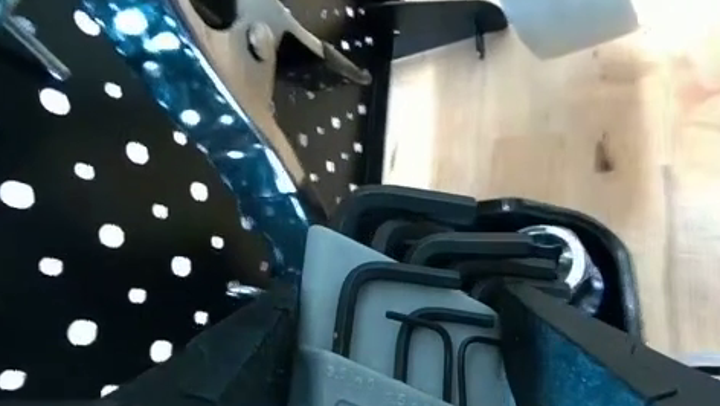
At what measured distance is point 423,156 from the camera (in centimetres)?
29.3

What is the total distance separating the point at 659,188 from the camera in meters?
0.217

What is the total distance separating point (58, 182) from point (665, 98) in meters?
0.250

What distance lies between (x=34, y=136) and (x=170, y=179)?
0.039 metres

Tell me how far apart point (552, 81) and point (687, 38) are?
0.063 meters

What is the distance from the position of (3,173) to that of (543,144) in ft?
0.750

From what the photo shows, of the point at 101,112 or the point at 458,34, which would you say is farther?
the point at 458,34

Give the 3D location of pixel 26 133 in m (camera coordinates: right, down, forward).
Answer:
(-0.080, -0.017, 0.118)

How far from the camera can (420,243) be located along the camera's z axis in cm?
10.8

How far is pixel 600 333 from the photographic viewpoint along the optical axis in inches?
3.07

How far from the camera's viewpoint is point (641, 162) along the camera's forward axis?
226mm

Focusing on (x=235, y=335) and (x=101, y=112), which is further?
(x=101, y=112)

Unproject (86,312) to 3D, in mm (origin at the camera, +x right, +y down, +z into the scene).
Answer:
(-69, 28, 124)

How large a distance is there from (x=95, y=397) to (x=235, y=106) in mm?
82

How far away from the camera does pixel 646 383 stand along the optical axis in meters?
0.062

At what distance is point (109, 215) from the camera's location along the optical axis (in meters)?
0.133

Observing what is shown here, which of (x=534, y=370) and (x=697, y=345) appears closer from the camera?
(x=534, y=370)

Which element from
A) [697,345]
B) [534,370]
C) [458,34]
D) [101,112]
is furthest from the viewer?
[458,34]

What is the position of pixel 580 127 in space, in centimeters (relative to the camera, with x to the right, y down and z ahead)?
(11.1, -3.8, 24.9)

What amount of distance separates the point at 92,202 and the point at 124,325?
0.111ft

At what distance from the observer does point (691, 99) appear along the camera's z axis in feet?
0.743

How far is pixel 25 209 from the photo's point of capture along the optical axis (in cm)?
11.6

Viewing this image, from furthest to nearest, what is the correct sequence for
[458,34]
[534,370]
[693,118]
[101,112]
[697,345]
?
[458,34], [693,118], [697,345], [101,112], [534,370]
